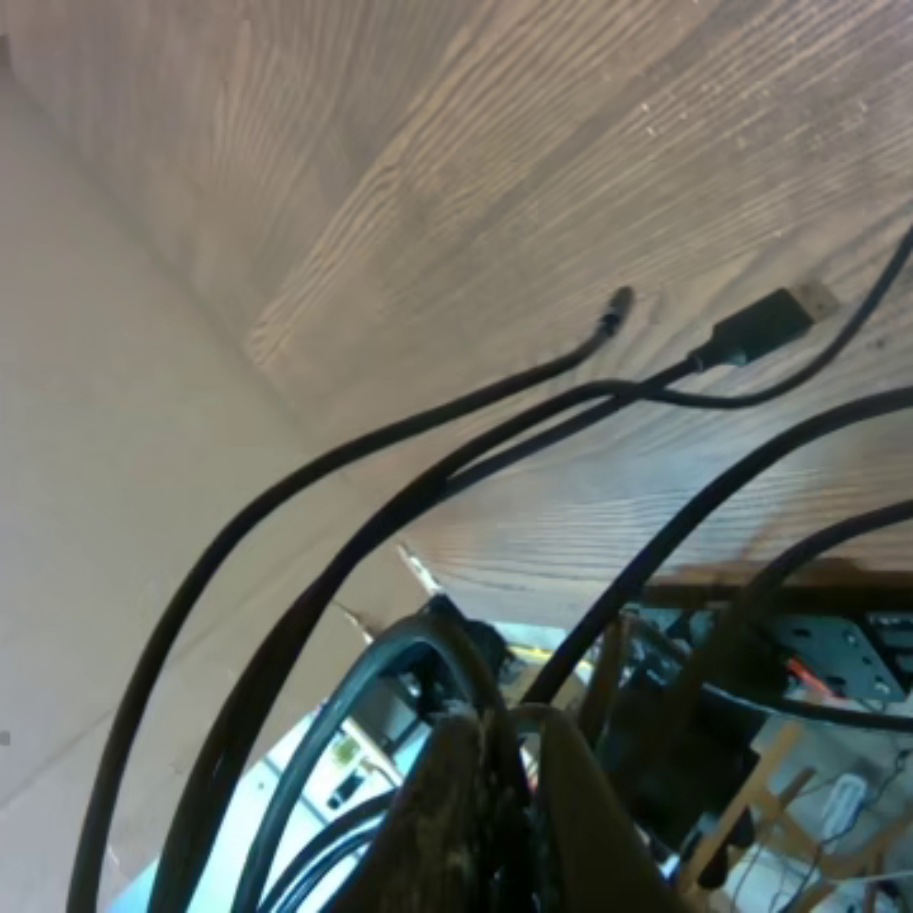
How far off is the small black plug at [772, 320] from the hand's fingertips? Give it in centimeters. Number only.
32.1
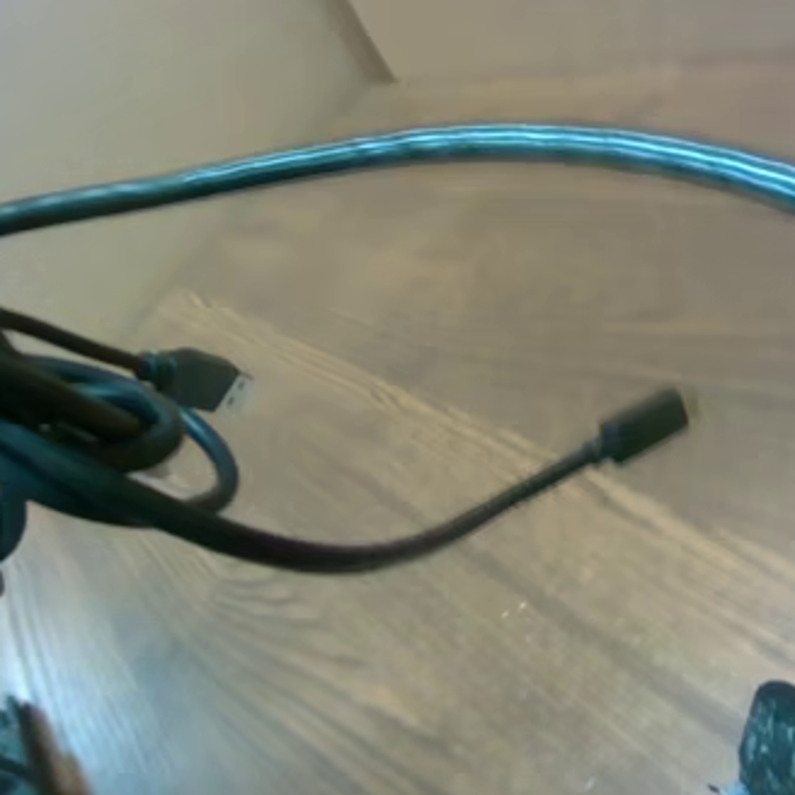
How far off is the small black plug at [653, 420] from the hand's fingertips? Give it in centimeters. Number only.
38.9
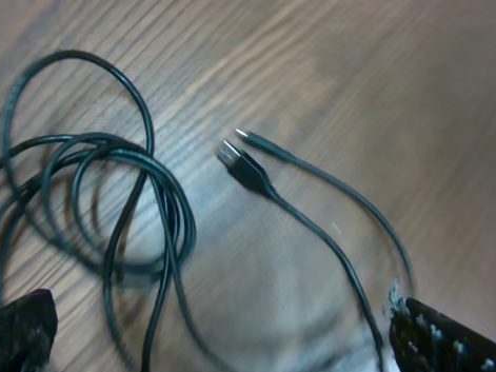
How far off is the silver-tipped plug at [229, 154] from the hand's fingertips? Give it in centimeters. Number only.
15.2
